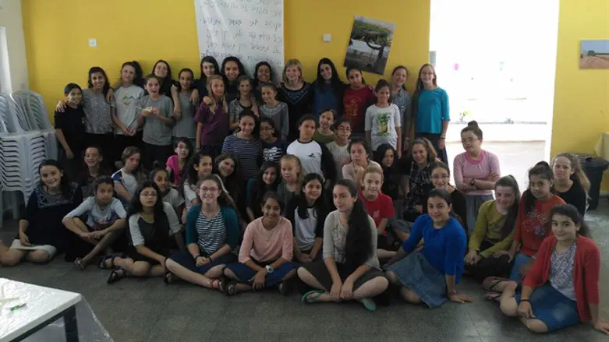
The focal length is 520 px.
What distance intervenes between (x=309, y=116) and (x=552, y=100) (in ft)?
9.05

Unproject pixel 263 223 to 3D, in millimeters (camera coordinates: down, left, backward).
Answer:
(344, 272, -3445)

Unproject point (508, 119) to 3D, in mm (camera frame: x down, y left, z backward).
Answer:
(-976, -3876, -9922)

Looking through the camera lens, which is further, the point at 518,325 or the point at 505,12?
the point at 505,12

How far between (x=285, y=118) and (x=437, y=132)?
4.71ft

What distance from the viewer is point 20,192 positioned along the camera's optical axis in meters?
5.12

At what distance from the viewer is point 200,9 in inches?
203

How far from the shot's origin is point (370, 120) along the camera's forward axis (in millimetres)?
4648

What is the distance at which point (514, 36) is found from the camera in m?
9.34

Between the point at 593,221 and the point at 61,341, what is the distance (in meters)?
4.43

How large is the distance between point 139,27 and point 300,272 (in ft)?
11.0

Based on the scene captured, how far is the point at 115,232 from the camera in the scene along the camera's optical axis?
12.8 ft

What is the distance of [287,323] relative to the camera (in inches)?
116

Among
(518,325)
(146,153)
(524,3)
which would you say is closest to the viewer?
(518,325)

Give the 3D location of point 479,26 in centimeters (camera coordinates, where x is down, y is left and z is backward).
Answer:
(-259, -313, -934)

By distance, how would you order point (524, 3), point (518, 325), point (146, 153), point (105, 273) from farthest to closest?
1. point (524, 3)
2. point (146, 153)
3. point (105, 273)
4. point (518, 325)

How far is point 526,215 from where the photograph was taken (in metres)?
3.40

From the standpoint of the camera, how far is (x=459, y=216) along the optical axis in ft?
12.5

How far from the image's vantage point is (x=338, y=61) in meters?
5.16

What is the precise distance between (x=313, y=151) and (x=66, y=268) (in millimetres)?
2043

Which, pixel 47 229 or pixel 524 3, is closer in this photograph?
pixel 47 229

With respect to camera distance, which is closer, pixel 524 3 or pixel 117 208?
pixel 117 208

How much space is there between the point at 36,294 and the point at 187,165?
2088 millimetres
